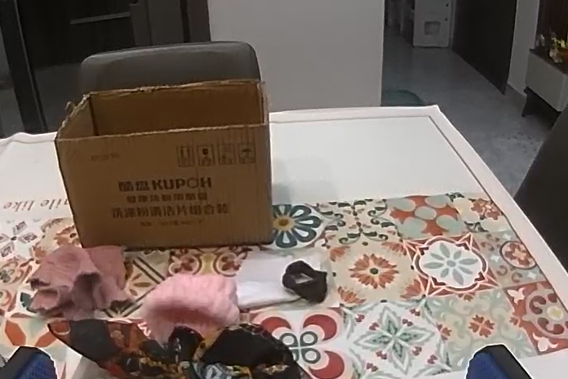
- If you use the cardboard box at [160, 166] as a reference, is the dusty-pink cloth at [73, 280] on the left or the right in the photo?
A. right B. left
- B.
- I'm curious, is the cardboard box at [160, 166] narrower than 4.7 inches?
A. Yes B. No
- B.
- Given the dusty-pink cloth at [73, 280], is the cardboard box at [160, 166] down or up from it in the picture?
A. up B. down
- A.
